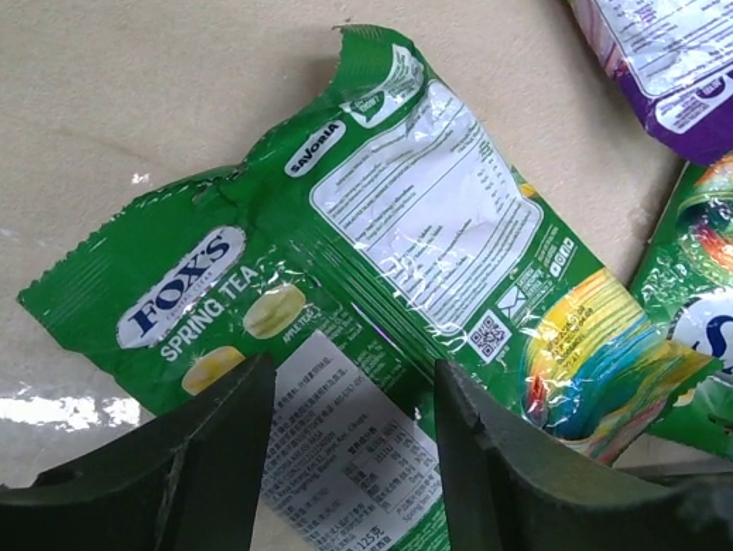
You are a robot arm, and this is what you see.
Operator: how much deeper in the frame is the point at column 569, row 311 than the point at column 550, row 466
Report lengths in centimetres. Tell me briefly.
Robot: By about 8.6 centimetres.
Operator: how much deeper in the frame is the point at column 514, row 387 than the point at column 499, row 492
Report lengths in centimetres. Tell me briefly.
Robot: By about 8.8 centimetres.
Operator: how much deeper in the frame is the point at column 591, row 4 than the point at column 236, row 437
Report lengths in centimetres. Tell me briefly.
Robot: By about 6.6 centimetres.
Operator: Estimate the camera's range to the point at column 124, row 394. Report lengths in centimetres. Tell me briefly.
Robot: I'd estimate 15.8 centimetres.
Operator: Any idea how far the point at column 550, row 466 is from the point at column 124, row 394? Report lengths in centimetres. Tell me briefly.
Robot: 12.5 centimetres or so.
